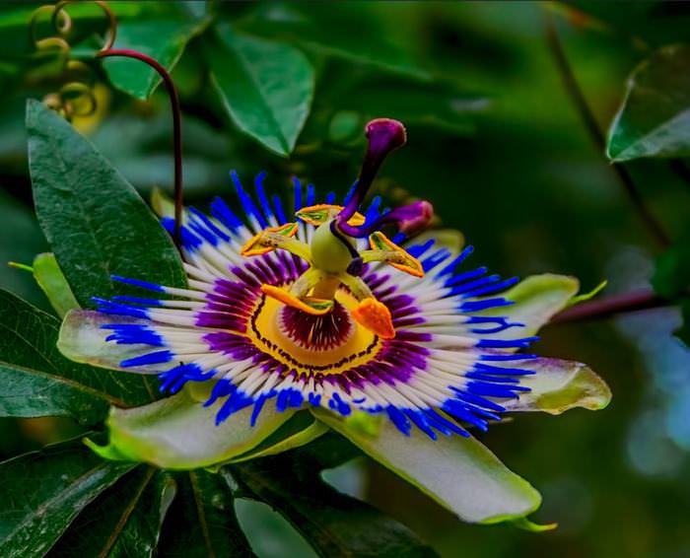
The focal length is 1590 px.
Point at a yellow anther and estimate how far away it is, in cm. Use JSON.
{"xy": [299, 303], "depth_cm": 22.5}
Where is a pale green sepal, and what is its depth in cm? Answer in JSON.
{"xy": [448, 471], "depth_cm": 20.7}
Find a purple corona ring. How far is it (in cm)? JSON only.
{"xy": [332, 313], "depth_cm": 24.3}
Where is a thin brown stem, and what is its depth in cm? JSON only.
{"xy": [597, 131], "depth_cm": 31.8}
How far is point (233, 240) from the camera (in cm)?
25.4
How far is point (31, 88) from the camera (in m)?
0.31
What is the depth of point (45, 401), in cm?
21.6
